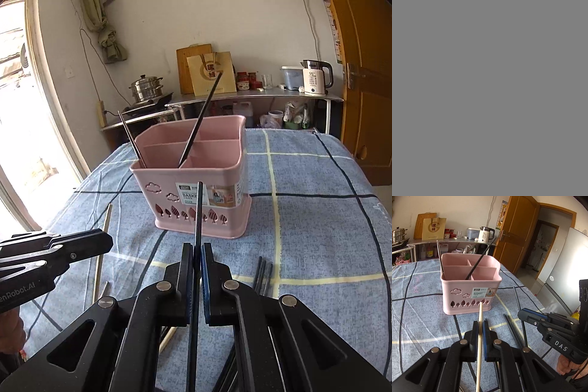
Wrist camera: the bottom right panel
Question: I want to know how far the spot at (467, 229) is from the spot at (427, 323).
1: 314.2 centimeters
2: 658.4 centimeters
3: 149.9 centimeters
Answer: 3

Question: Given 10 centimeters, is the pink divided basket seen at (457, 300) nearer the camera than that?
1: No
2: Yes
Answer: 1

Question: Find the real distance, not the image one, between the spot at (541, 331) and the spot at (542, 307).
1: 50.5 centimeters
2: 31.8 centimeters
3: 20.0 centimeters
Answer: 2

